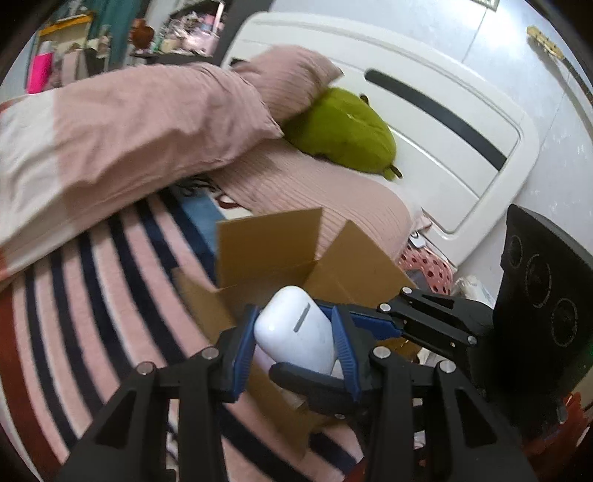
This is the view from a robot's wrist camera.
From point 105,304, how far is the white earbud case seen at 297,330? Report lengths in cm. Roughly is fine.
31 cm.
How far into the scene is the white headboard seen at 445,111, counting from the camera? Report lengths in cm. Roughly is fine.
47 cm.
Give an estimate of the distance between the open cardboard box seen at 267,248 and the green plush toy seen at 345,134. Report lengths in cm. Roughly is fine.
45 cm.
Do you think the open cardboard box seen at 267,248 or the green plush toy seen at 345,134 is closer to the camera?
The open cardboard box.
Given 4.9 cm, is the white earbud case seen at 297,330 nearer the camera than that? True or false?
False.
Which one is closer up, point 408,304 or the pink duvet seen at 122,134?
Point 408,304.
